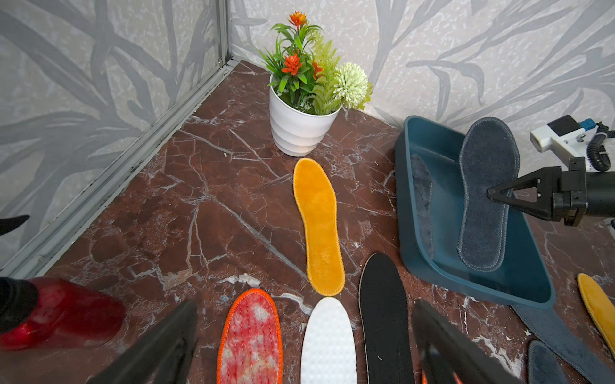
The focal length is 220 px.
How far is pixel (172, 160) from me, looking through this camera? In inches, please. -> Roughly 14.1 inches
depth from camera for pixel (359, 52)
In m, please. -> Roughly 0.514 meters
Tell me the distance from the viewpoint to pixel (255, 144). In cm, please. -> Roughly 42.3 centimeters
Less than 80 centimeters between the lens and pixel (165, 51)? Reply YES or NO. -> YES
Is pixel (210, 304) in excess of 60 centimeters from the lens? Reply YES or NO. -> NO
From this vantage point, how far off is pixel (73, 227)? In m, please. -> Roughly 0.290 meters
